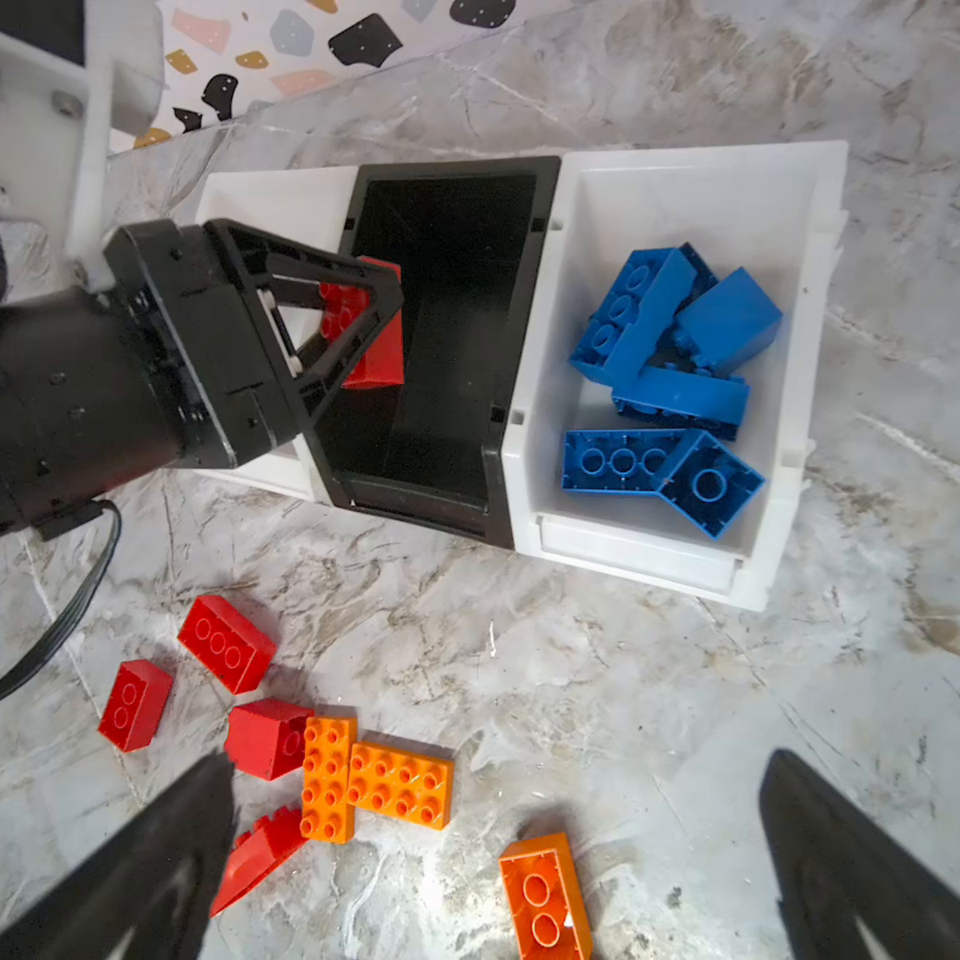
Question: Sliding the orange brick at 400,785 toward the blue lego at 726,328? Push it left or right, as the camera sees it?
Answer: right

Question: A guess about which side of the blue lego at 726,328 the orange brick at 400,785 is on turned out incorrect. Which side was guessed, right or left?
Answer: right

